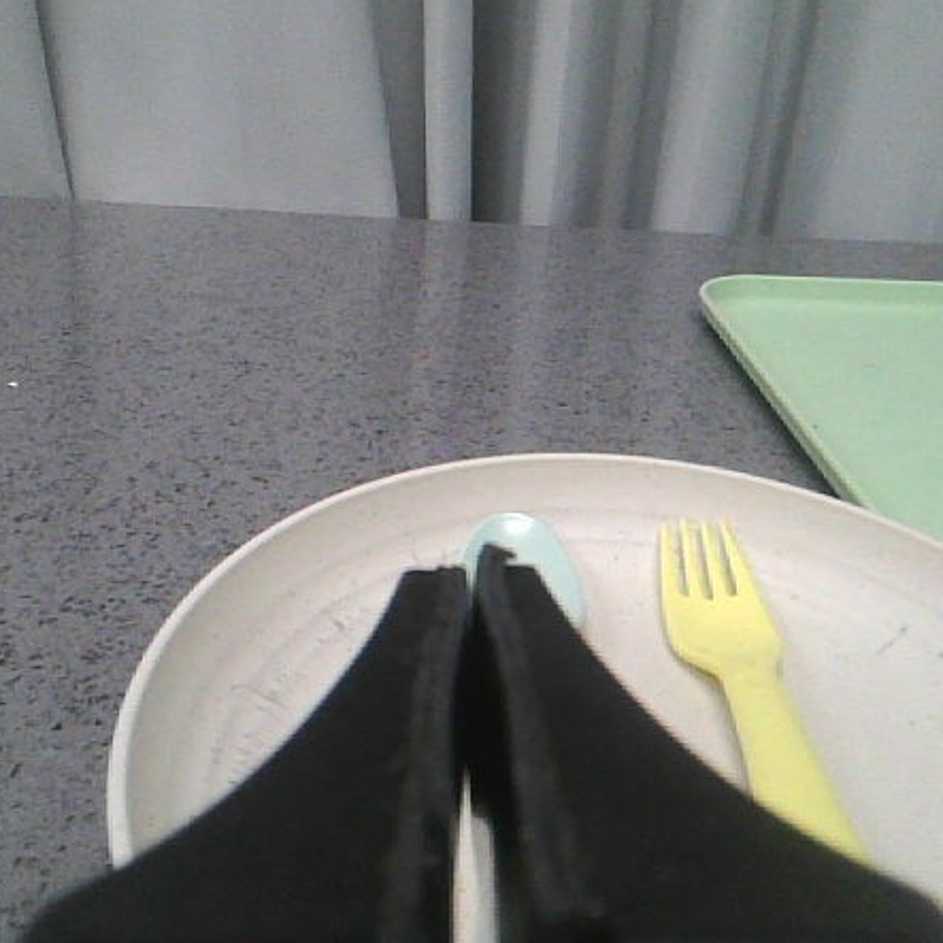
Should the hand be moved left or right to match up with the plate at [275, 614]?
Left.

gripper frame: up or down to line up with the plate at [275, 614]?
Down.

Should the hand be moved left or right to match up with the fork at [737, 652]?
Right.

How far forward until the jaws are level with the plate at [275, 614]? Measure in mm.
Roughly 108 mm.

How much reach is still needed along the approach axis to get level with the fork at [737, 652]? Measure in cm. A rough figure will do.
Roughly 11 cm.

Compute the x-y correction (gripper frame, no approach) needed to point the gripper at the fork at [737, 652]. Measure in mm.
64 mm right, 69 mm down.

